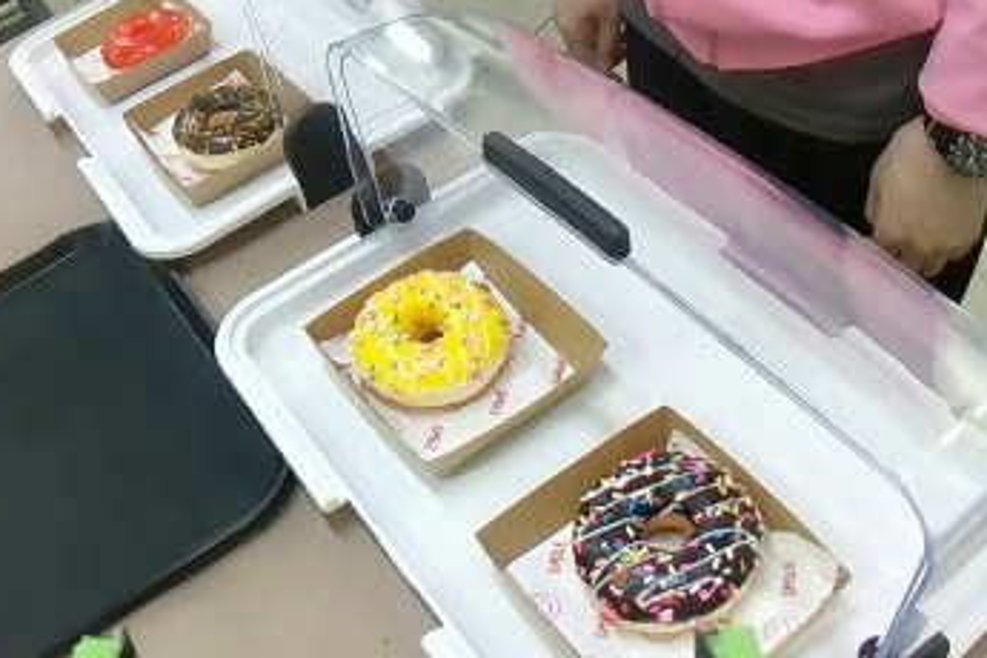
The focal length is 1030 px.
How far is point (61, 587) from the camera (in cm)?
58.9
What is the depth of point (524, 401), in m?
0.590
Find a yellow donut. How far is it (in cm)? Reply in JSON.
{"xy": [427, 341], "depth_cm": 61.7}
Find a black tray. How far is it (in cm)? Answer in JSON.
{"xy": [67, 456], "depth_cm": 65.7}
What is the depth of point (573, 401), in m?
0.587
